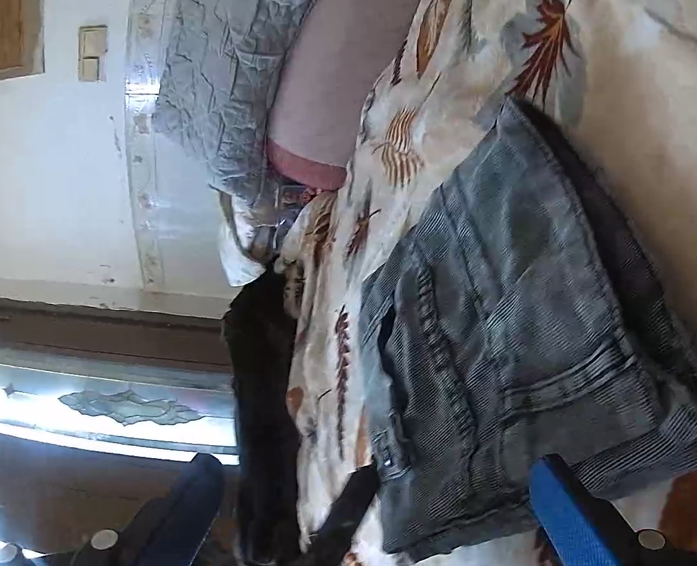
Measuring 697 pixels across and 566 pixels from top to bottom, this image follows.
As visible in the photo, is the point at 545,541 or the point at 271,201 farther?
the point at 271,201

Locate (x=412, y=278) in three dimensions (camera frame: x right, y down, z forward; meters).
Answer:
(0.038, -0.003, 0.237)

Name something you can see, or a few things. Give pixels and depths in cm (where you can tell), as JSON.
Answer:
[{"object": "window", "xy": [95, 404]}, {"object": "pants", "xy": [515, 327], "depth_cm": 16.1}, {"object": "blanket", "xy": [690, 145]}]

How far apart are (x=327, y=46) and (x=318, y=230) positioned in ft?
1.22

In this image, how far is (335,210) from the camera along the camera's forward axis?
777 millimetres

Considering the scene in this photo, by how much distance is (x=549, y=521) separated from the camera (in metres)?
0.08

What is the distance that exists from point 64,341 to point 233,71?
1287 millimetres

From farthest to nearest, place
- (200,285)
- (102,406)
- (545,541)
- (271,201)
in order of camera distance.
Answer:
(200,285) > (102,406) > (271,201) > (545,541)

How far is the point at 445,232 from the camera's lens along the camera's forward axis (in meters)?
0.21

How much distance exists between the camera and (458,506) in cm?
16.9

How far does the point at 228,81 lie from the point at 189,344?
3.608 feet

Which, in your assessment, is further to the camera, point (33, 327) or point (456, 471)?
point (33, 327)

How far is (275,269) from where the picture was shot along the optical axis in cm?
104.9

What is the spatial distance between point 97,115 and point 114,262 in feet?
2.08

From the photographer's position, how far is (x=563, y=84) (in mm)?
196

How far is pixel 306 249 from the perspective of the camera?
2.810ft

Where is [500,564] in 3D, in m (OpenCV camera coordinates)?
(0.091, 0.167, 0.183)

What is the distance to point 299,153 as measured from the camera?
777 millimetres
